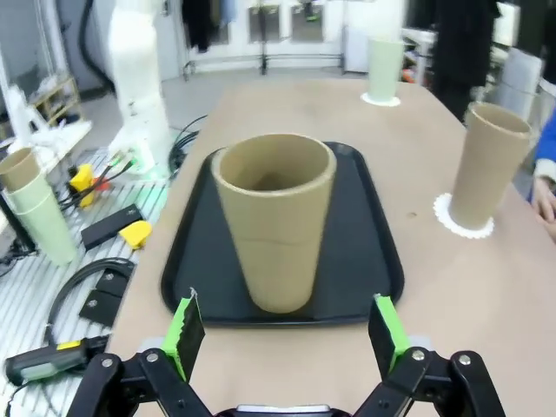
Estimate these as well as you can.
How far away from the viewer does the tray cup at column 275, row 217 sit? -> approximately 20.7 cm
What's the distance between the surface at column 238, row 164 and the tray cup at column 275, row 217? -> approximately 6.8 cm
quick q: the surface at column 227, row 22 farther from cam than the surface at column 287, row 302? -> yes
